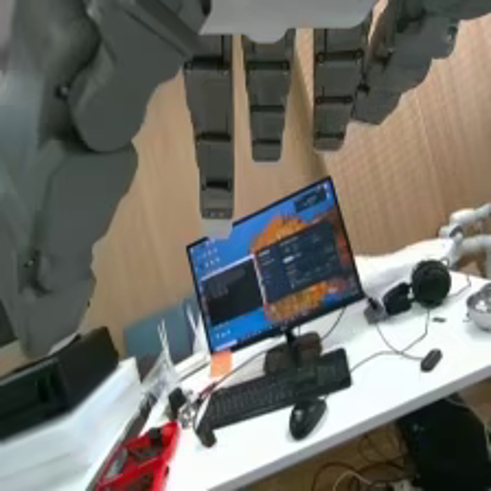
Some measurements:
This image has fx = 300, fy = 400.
Operator: What's the camera's distance to the monitor at (x=281, y=266) in centimeters? Just the number.
Robot: 103.3
Operator: How long would the monitor at (x=281, y=266) be if I held it up to a ruler in centimeters? Just the number.
Robot: 53.7
